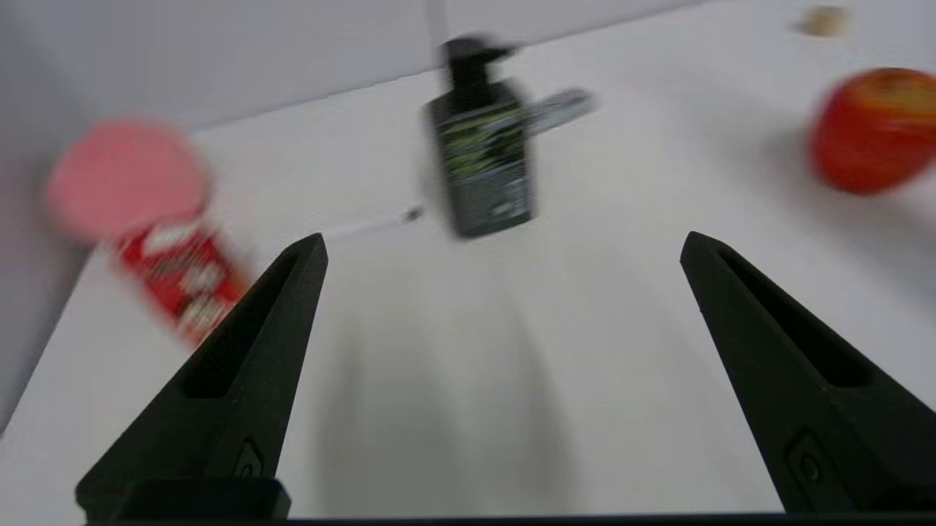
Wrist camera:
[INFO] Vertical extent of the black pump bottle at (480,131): 12.8 cm
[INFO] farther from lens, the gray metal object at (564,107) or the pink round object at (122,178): the gray metal object
